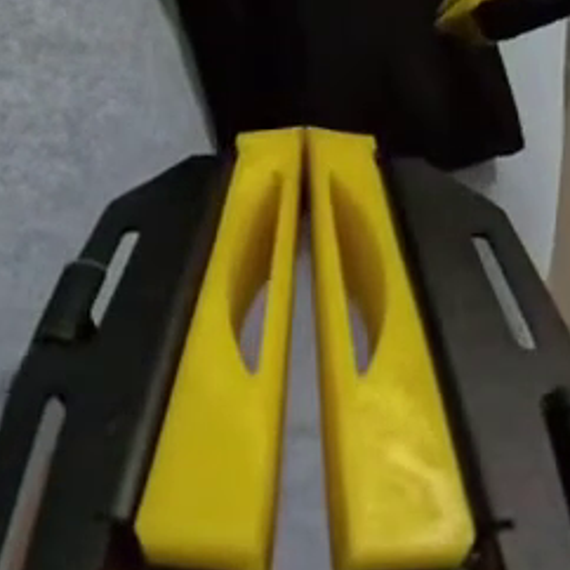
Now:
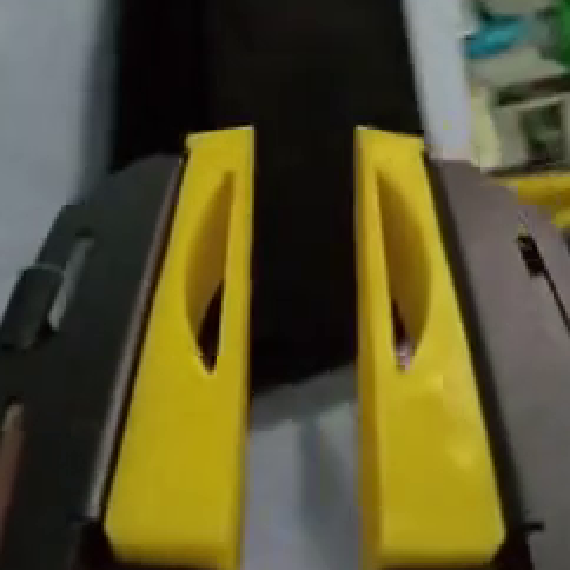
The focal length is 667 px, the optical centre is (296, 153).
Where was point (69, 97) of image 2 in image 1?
out of view
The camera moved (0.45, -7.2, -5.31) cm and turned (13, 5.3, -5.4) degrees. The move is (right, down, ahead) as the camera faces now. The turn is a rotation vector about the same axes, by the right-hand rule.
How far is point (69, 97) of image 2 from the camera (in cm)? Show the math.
Match in image 1: out of view, so can't triangulate
Depth by eye ≈ 26.5 cm
